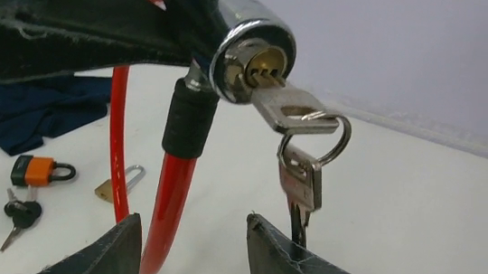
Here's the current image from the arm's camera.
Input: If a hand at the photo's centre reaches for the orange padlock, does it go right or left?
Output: left
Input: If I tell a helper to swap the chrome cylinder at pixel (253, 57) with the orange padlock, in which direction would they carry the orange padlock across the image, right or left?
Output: right
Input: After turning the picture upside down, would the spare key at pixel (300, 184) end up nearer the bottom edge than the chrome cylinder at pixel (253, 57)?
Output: no
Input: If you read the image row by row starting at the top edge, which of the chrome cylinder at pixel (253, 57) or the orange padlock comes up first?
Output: the chrome cylinder
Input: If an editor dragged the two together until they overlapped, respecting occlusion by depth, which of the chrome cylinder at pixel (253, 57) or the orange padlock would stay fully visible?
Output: the chrome cylinder
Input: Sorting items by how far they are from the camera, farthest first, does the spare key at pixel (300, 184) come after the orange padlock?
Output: yes
